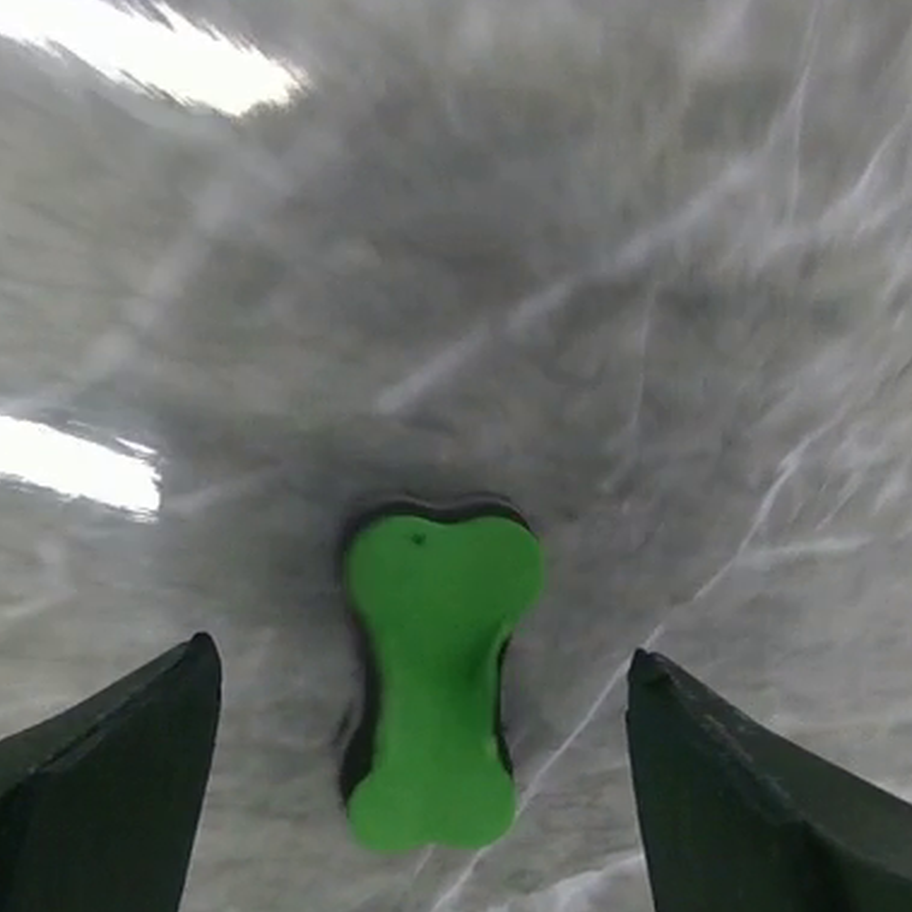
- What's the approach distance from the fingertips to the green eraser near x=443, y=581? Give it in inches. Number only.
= 1
